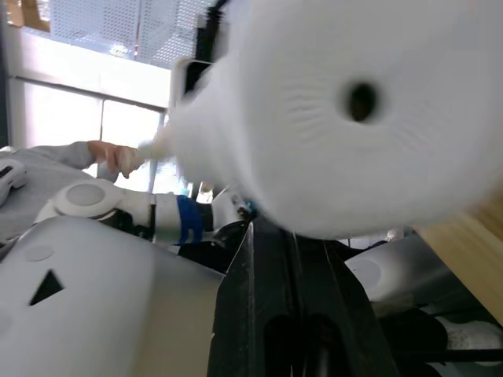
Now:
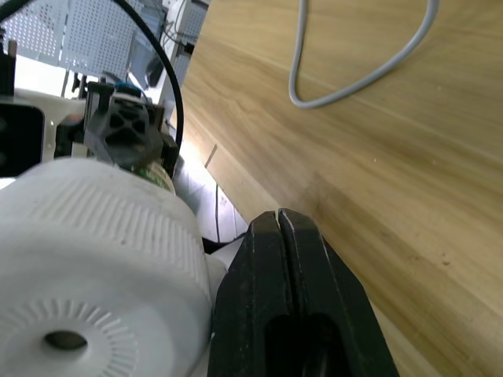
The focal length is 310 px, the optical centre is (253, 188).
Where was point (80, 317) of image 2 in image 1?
moved
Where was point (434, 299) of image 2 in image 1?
out of view
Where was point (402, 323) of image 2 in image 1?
out of view
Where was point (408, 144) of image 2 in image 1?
out of view
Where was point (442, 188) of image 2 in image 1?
out of view
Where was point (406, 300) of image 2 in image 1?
out of view
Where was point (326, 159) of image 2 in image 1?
out of view
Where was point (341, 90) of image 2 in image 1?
out of view
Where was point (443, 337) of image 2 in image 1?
out of view
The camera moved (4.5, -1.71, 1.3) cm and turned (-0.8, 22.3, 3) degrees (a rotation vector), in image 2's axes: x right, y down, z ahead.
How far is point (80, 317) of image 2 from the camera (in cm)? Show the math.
In image 1: it moved, so can't triangulate
Depth ≈ 6.2 cm
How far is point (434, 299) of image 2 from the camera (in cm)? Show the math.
In image 1: out of view, so can't triangulate
Depth ≈ 21.9 cm
